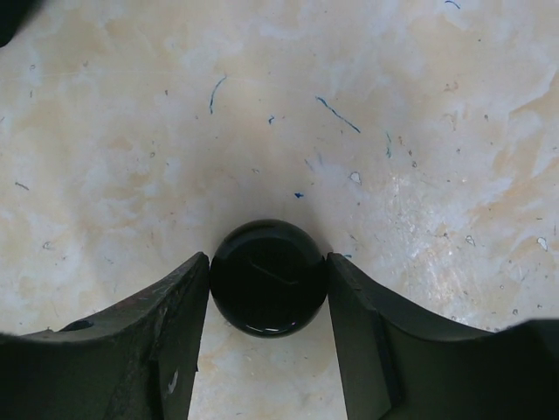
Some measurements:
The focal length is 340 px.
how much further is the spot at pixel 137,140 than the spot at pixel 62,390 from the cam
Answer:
About 0.105 meters.
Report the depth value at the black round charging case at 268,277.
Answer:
About 0.137 meters.
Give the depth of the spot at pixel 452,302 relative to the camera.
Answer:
About 0.148 meters.
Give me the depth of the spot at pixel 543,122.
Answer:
About 0.141 meters.
